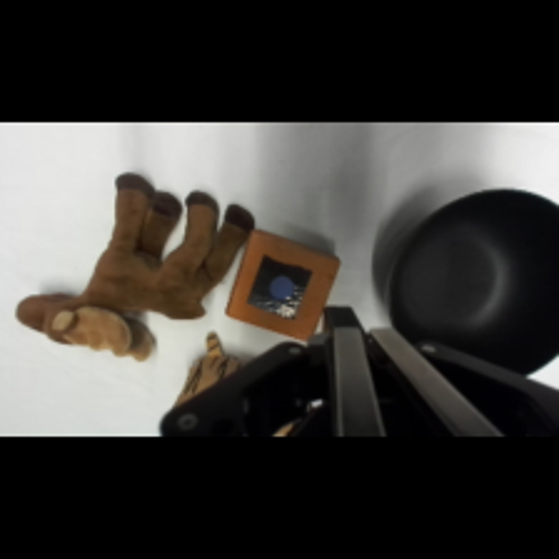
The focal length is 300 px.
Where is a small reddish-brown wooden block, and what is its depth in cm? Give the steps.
Location: (273, 265)
Edge pixels: (241, 272), (326, 300)
Size in pixels = sqrt((326 - 241)^2 + (300 - 272)^2) = 89 px
True size ≈ 8.8 cm
Depth = focal length * true size / size in pixels = 300 * 8.8 / 89 = 29.7 cm
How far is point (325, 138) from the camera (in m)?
0.31
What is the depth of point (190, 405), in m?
0.09
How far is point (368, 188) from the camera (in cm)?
31.6
